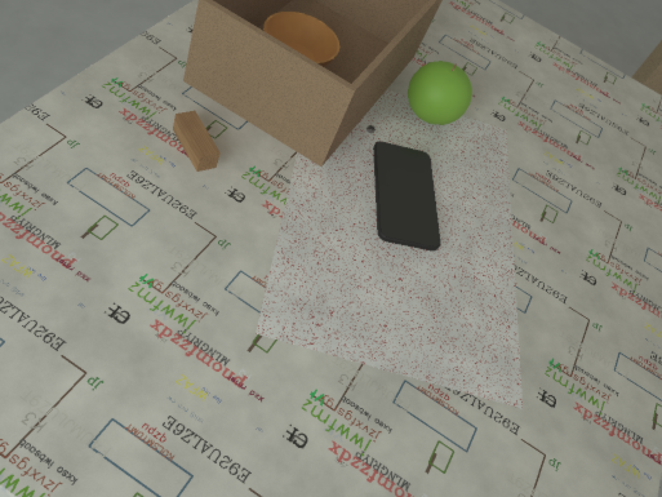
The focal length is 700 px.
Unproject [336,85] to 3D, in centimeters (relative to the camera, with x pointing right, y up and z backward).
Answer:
(0.6, 17.4, -74.9)

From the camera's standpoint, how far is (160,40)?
0.879m

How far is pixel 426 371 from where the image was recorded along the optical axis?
2.320 ft

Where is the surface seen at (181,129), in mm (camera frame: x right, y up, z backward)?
(-166, 132, -775)

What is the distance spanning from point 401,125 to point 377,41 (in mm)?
169

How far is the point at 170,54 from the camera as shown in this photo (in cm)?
87.0

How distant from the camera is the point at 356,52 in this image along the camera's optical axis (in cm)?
98.7

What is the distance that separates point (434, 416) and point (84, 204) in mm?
402

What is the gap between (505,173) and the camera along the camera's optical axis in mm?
932

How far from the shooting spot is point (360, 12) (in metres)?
1.013

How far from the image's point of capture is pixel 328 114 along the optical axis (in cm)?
77.8

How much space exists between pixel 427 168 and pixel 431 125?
9.4 centimetres

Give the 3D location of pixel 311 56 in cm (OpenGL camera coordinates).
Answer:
(-2.6, 25.9, -94.3)

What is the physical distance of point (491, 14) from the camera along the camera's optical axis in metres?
1.171

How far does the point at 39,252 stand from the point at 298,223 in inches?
10.49

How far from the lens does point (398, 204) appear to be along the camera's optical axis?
32.41 inches
